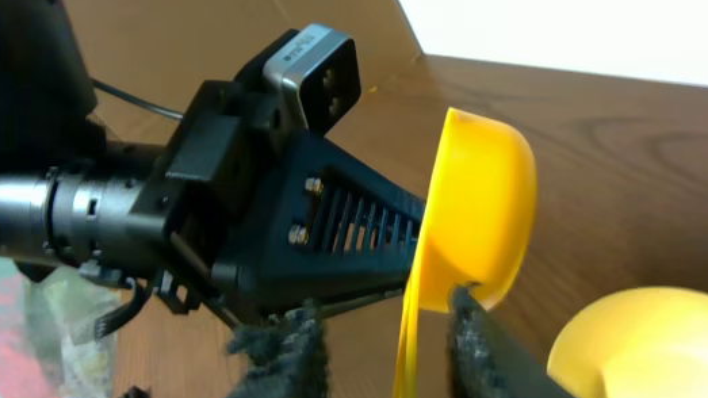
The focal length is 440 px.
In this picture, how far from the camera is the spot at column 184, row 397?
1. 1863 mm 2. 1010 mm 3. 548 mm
3
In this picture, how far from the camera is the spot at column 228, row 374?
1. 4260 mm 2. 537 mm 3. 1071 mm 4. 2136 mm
2
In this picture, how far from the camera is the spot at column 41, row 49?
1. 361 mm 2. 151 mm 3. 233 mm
2
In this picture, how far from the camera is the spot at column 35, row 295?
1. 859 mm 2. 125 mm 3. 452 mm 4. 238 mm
1
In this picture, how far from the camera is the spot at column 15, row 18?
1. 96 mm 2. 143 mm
2
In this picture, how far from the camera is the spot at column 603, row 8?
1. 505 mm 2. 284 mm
1
